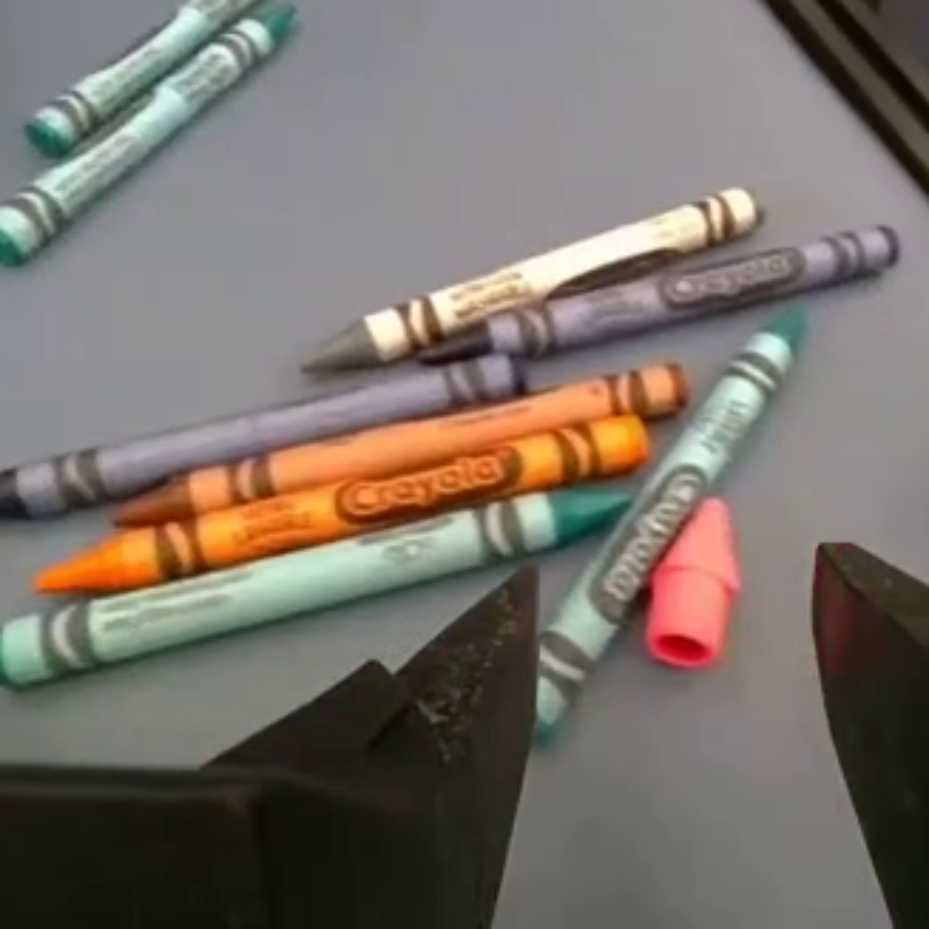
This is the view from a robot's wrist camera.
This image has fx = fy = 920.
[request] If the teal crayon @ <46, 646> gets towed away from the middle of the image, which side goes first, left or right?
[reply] Left.
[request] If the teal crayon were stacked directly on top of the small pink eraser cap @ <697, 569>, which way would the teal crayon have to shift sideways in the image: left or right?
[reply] Right.
